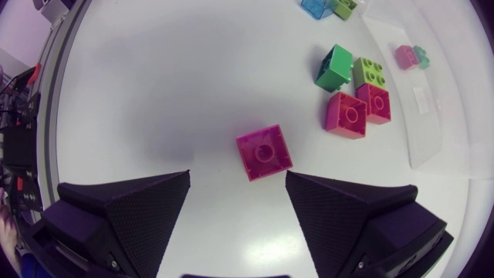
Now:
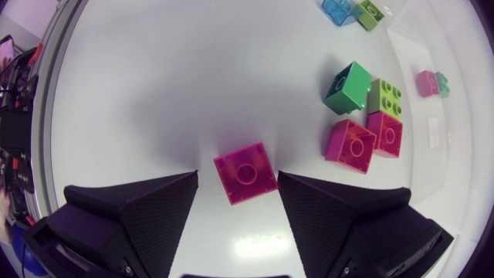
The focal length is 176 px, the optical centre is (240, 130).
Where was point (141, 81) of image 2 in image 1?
[150, 86]
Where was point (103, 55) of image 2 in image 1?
[107, 69]
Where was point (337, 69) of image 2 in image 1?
[323, 54]
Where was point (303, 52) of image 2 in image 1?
[291, 45]
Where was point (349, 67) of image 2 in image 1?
[332, 50]
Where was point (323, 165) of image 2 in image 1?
[325, 137]
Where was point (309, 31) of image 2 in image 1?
[293, 26]
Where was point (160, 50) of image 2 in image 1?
[164, 57]
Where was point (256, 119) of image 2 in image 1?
[260, 104]
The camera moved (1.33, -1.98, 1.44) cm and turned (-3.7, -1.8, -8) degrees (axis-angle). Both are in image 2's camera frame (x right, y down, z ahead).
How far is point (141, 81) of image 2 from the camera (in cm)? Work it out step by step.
In image 1: (150, 86)
Lens distortion: too large to triangulate
Depth ~ 13.5 cm
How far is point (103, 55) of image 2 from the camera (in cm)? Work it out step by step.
In image 1: (107, 69)
Lens distortion: too large to triangulate
Depth ~ 14.0 cm
